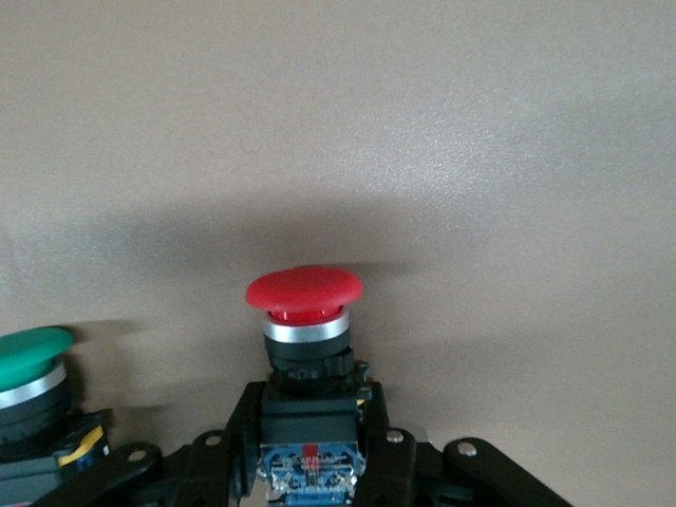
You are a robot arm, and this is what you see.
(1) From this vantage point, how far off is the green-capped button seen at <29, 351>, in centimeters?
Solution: 14.8 centimeters
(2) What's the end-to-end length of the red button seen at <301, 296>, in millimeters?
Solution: 40 millimeters
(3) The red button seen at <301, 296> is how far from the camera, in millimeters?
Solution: 137 millimeters
